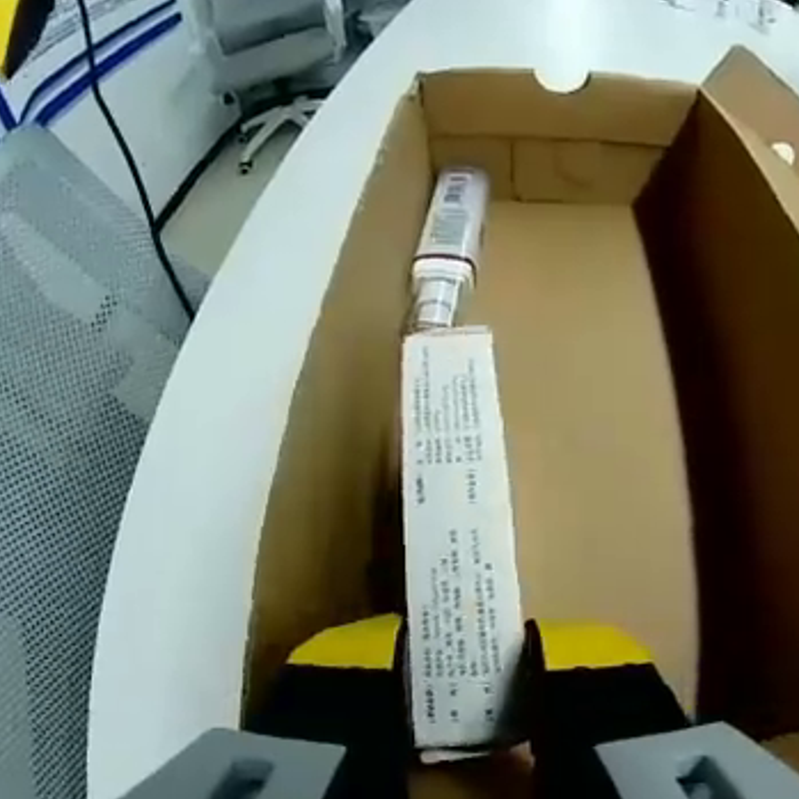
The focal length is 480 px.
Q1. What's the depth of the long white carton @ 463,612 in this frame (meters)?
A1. 0.105 m.

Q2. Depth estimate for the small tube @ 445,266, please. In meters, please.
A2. 0.209 m.

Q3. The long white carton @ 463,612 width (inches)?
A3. 1.0 in.

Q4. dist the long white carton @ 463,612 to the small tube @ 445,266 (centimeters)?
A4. 15.3 cm.

